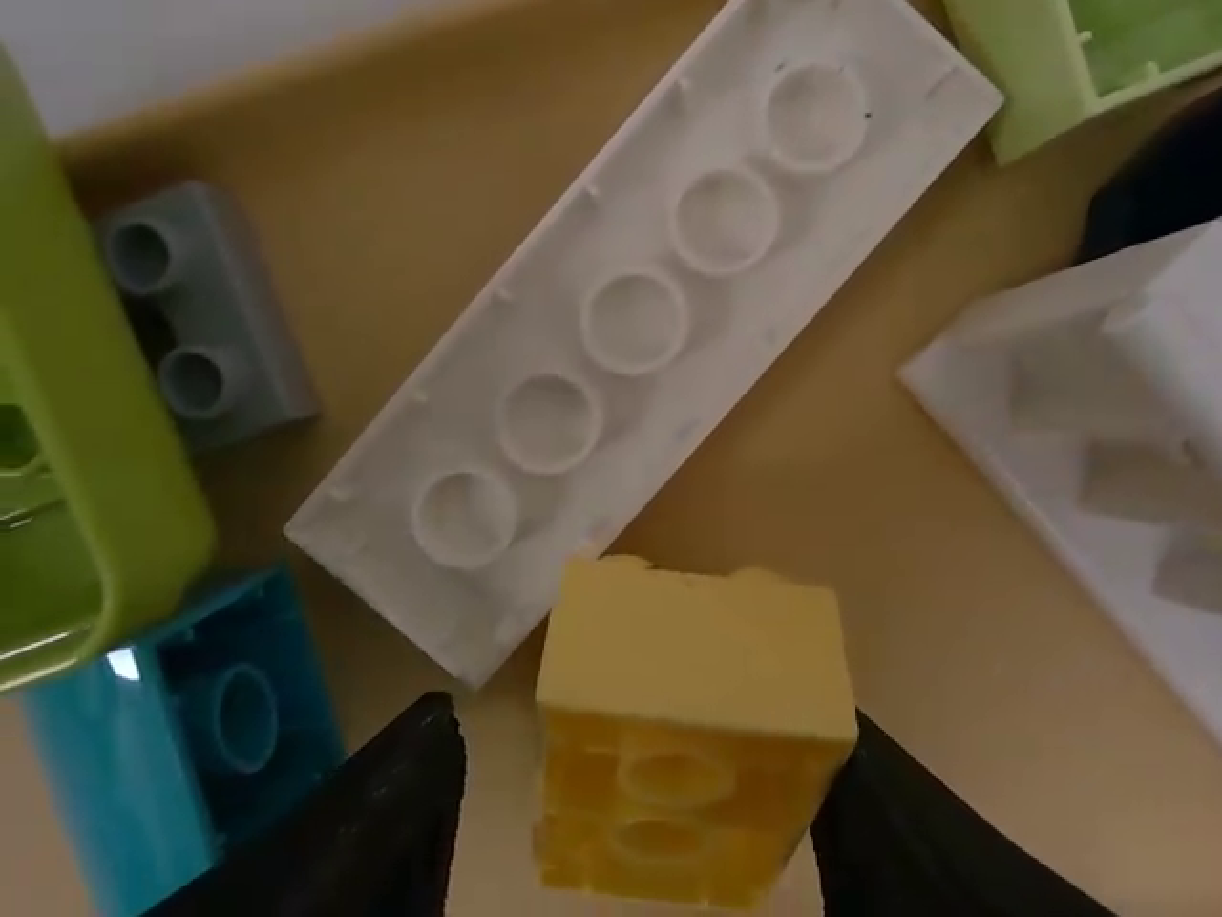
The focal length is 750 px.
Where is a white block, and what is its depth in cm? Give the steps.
Pixel: (808, 115)
Edge pixels: (543, 221), (740, 396)
Apparent span = √((740 - 543)² + (396 - 221)²) = 264 px
Actual span ≈ 3.2 cm
Distance = focal length · actual span / apparent span = 750 · 3.2 / 264 = 9.1 cm
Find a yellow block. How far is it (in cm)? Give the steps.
Pixel: (694, 696)
Edge pixels: (545, 718), (849, 750)
Apparent span = √((849 - 545)² + (750 - 718)²) = 306 px
Actual span ≈ 3.0 cm
Distance = focal length · actual span / apparent span = 750 · 3.0 / 306 = 7.4 cm
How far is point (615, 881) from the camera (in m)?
0.091
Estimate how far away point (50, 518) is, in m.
0.088
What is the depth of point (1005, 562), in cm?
10.6
